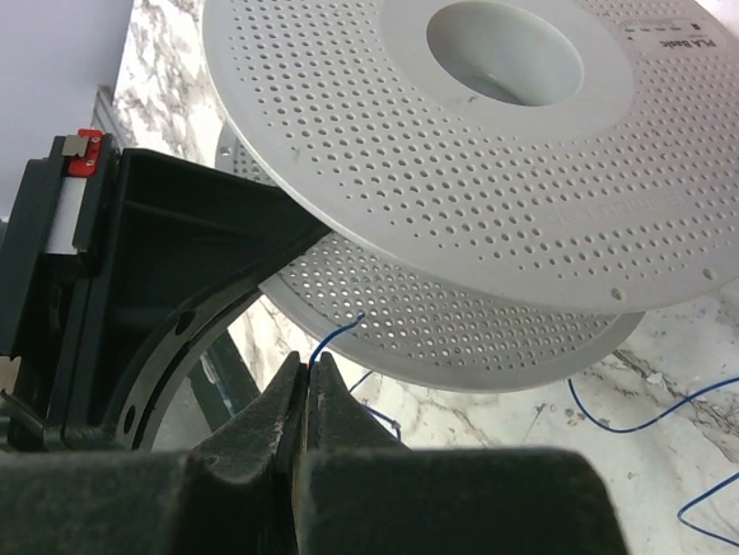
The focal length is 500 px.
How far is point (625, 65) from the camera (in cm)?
15.9
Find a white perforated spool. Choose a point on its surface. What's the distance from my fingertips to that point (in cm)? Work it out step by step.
Where the fingertips would meet: pixel (316, 362), depth ≈ 14.9 cm
White perforated spool: pixel (431, 334), depth ≈ 17.8 cm
Forward = object depth - fingertip depth = 17.8 - 14.9 = 2.9 cm
Right of the fingertips ≈ 4.0 cm
Down from the fingertips ≈ -0.6 cm
Total distance = sqrt(forward^2 + right^2 + down^2) = sqrt(2.9^2 + 4.0^2 + (-0.6)^2) = 5.0 cm
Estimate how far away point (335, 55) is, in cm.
14.6
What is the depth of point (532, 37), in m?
0.168
